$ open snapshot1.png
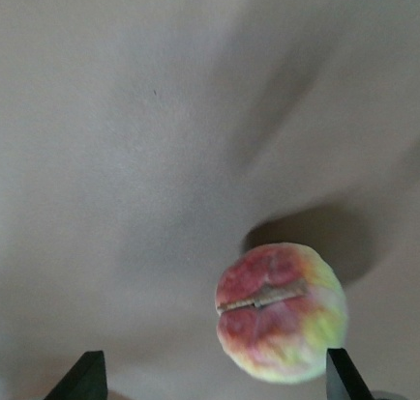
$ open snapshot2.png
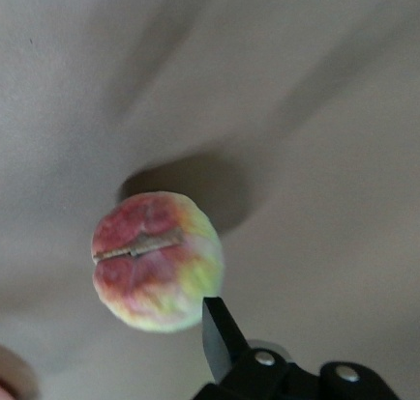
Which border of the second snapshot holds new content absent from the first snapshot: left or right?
right
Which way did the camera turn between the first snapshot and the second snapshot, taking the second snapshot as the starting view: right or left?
left
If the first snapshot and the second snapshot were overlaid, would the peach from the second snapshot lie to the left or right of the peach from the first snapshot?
left
